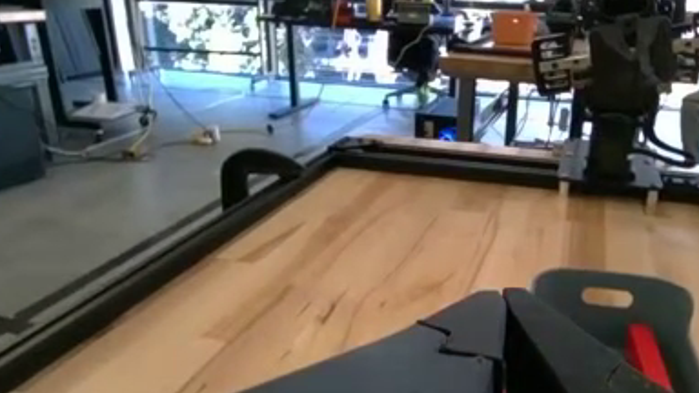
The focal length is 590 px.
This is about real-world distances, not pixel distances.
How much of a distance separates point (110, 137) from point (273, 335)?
410.1cm

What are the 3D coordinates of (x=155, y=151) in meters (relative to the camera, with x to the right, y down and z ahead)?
(-1.225, -0.285, 4.066)

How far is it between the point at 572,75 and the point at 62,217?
9.656 ft

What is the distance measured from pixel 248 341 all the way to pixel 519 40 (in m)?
2.093

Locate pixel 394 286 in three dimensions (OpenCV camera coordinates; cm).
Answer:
(4.0, 7.7, 50.2)

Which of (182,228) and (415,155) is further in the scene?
(182,228)

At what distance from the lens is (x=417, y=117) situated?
2.923 metres

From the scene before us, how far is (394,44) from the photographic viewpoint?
4.321 metres

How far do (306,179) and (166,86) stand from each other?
4.810 metres

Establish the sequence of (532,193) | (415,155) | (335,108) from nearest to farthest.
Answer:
1. (532,193)
2. (415,155)
3. (335,108)

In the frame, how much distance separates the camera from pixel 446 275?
516mm

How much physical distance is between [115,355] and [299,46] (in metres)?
4.711

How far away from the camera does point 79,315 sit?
450mm

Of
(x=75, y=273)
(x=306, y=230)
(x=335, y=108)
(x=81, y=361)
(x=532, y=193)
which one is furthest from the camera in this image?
(x=335, y=108)

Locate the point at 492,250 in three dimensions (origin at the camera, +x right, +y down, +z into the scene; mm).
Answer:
(140, 52, 562)

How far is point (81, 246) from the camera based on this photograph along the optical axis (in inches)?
107.18

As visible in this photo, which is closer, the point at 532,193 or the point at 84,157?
the point at 532,193

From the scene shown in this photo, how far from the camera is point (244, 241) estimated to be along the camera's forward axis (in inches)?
23.57

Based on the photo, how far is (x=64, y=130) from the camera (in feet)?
13.931

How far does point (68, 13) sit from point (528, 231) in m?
4.255

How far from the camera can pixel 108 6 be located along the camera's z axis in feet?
14.100

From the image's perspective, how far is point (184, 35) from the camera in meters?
5.122

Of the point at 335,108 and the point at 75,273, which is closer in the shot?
the point at 75,273
